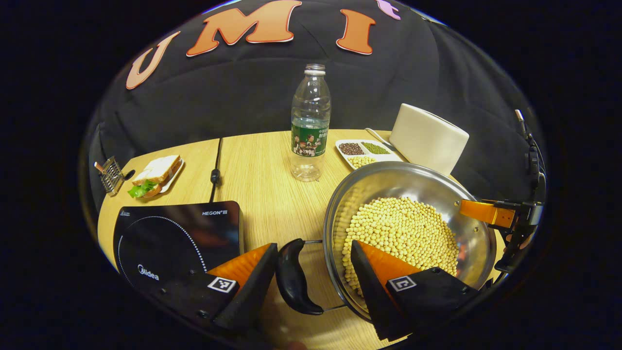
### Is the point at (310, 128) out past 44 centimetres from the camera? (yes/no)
no

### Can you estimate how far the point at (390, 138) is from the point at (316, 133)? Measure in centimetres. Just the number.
34.7

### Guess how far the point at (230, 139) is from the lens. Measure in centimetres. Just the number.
40.5

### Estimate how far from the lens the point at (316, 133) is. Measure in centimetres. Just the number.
21.4

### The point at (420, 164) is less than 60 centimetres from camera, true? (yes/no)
yes

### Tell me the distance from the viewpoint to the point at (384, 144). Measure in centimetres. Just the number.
43.4

